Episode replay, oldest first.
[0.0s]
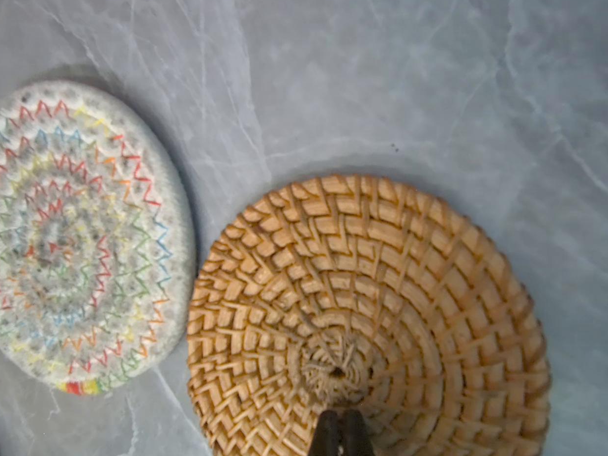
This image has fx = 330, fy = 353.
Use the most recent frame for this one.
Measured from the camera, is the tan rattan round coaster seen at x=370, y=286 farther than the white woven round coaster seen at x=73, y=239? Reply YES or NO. NO
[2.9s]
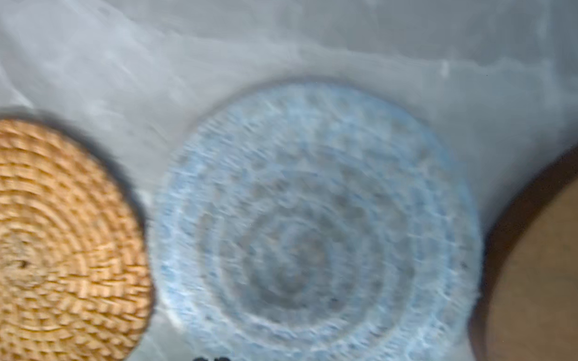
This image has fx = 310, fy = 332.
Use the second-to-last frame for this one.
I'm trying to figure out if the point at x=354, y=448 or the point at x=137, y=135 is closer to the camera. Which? the point at x=354, y=448
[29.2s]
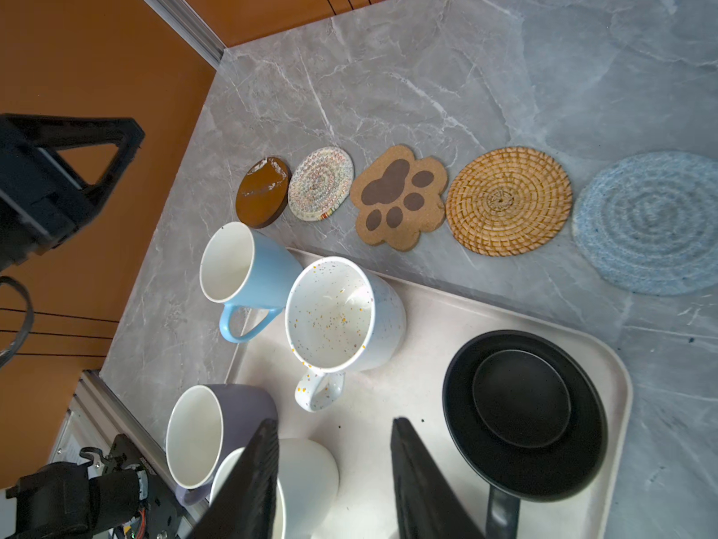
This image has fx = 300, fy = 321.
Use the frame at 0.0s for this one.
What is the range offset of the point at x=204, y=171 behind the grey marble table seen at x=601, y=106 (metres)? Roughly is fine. 0.04 m
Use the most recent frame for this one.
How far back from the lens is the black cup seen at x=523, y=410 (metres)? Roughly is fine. 0.26 m
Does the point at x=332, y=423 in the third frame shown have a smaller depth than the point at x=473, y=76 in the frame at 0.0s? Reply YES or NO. NO
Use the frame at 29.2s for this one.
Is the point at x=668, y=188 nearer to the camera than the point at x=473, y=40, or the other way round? the point at x=668, y=188
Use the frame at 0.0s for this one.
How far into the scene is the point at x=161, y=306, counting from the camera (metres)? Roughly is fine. 0.12 m
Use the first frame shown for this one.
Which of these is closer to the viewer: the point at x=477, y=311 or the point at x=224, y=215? the point at x=477, y=311
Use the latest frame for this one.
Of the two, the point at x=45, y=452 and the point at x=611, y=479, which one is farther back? the point at x=45, y=452
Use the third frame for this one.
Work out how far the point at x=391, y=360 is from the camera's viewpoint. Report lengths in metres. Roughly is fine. 0.32 m
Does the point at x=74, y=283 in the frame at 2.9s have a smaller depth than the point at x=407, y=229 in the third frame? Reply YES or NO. YES
